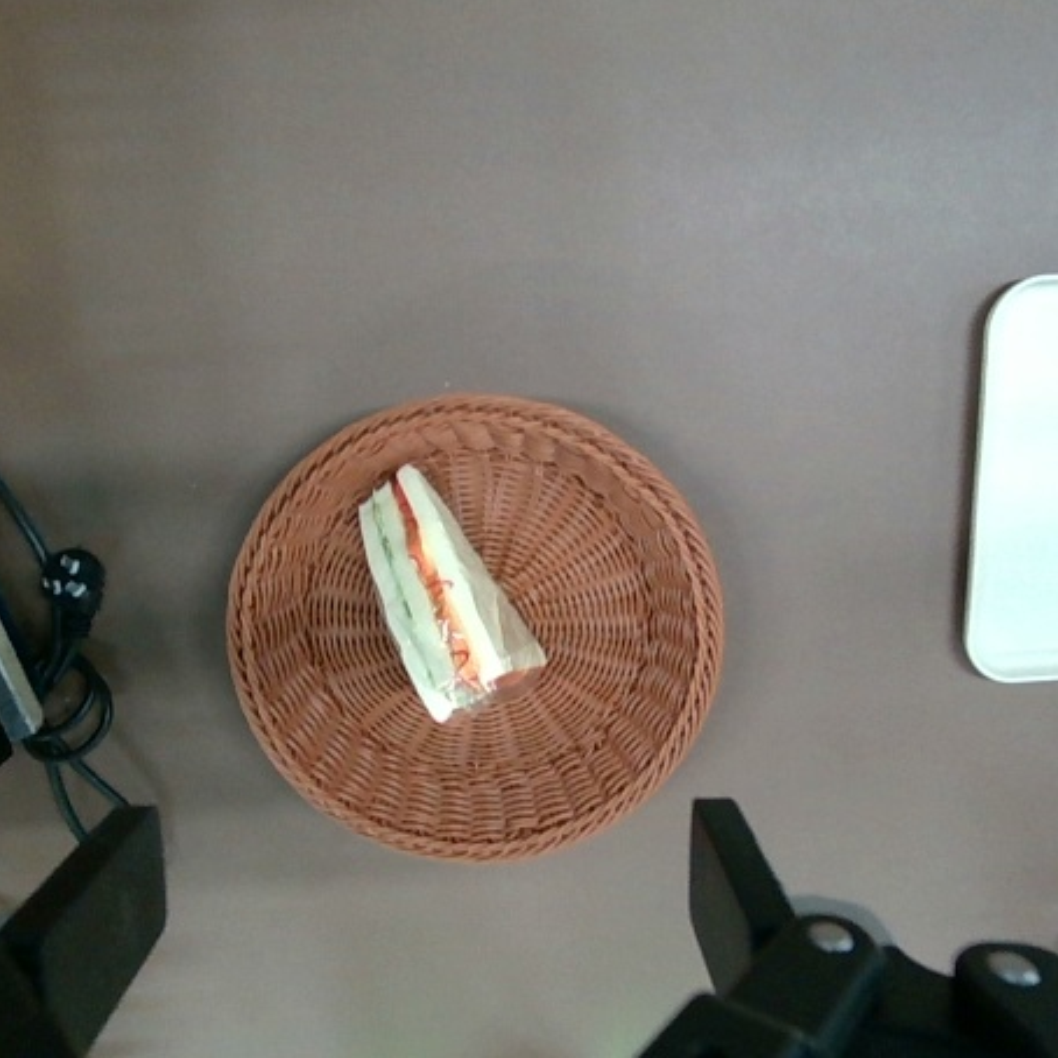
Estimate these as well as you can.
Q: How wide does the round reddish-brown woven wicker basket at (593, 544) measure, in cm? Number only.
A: 28.9
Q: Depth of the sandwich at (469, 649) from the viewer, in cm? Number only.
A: 46.7
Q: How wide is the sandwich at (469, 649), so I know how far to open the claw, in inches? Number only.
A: 2.5
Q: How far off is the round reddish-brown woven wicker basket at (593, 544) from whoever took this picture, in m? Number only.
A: 0.565
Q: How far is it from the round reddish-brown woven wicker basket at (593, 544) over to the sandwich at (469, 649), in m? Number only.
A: 0.130
